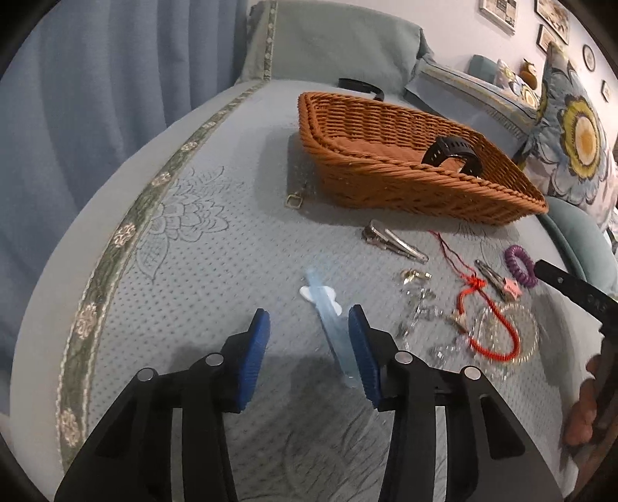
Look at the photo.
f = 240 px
### Could you figure out which of the point at (278,317) and the point at (435,135) is farther away?
point at (435,135)

### quick q: the point at (425,257) farther from cam than the point at (375,398)? Reply YES or NO.
YES

### Which one is closer to the lens, the point at (381,372) or the point at (369,271), in this image?
point at (381,372)

### What's the z-distance of the point at (290,312) from the camera? [inches] Leave out the unit.
5.3

